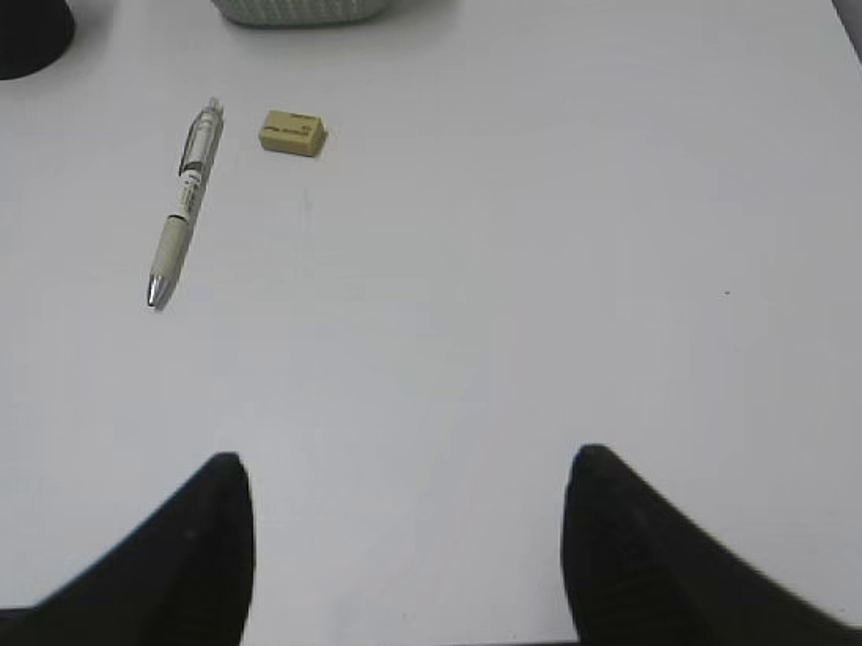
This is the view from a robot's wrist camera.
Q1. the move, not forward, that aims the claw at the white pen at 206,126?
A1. Translate 110 mm left and 5 mm up.

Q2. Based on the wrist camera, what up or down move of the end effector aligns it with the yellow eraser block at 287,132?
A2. Jog 4 mm up.

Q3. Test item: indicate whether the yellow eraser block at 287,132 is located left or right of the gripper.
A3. Hmm, left.

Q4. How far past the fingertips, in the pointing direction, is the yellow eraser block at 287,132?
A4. That'd be 346 mm.

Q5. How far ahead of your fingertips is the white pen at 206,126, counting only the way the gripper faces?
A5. The white pen at 206,126: 362 mm.

